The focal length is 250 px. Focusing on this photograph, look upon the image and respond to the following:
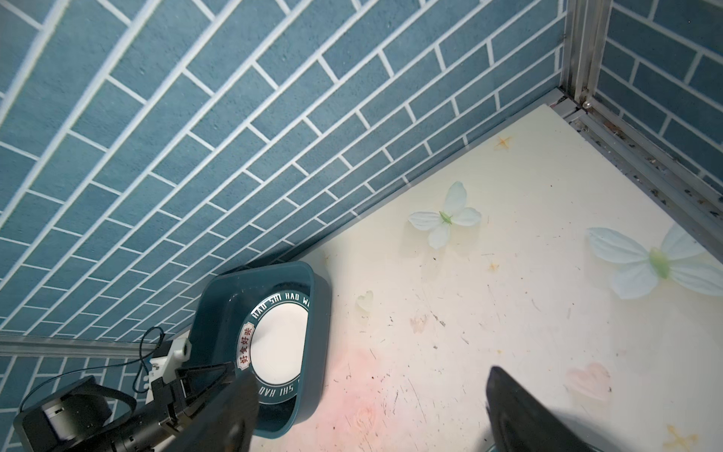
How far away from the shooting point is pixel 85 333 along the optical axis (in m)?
0.63

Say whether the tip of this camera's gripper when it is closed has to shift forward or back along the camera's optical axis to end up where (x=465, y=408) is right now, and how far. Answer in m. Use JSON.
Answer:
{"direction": "forward", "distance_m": 0.221}

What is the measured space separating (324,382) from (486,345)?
26.6cm

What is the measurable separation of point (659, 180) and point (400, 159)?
343 mm

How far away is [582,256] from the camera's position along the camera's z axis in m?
0.31

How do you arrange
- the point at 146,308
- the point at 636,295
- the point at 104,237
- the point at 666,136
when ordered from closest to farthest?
the point at 636,295 < the point at 666,136 < the point at 104,237 < the point at 146,308

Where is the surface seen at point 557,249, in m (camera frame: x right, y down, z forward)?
(0.248, 0.018, 0.327)

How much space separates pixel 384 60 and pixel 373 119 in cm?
7.7

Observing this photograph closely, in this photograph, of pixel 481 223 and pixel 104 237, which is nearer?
pixel 481 223

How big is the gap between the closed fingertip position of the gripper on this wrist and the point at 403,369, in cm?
31.1

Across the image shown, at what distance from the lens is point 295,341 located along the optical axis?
0.48 m

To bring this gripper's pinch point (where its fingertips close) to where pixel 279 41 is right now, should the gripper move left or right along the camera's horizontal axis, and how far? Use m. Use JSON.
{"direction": "left", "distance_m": 0.096}

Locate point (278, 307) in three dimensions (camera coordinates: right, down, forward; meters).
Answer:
(-0.175, 0.138, 0.512)

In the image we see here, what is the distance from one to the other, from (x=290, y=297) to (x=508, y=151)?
45.7cm

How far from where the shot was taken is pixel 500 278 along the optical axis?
34.9cm

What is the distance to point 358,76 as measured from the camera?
0.33 metres

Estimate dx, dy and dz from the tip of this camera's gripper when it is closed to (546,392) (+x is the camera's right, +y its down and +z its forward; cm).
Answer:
(20.2, 11.4, 18.7)

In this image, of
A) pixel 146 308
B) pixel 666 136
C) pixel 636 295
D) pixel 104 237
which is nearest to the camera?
pixel 636 295

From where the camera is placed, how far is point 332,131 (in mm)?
383

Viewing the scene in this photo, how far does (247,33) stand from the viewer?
0.27 metres

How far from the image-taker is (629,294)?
278mm

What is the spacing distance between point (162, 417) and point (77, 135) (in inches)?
13.82

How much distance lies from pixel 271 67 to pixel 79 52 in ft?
0.58

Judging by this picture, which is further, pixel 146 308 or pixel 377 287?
pixel 146 308

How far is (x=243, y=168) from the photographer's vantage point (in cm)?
39.3

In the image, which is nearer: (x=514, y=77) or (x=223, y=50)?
(x=223, y=50)

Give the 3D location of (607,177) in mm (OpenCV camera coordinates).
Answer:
(313, -68, 327)
